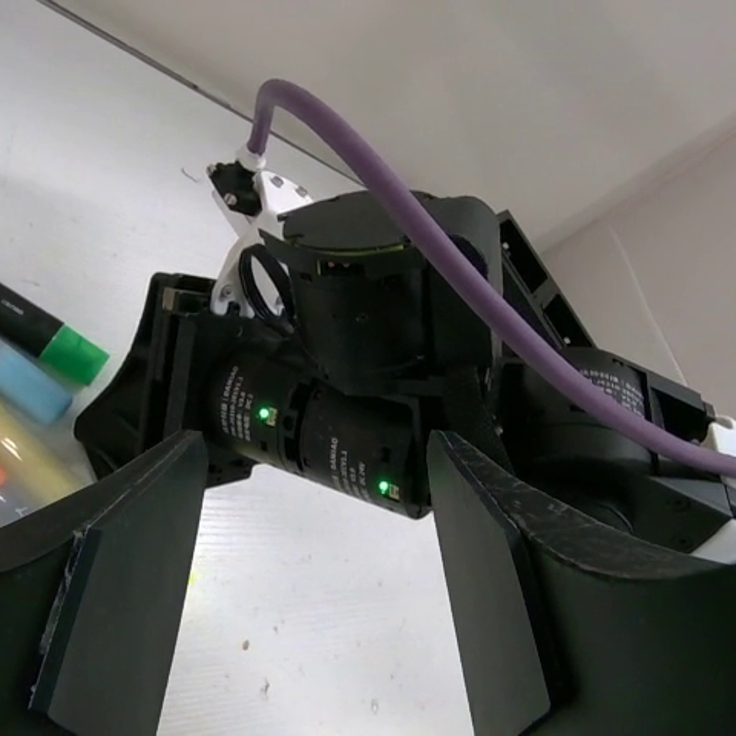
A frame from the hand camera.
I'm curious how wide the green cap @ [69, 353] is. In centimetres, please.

That'd be about 3.0 centimetres.

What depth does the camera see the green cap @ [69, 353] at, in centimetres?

Close to 34.1 centimetres.

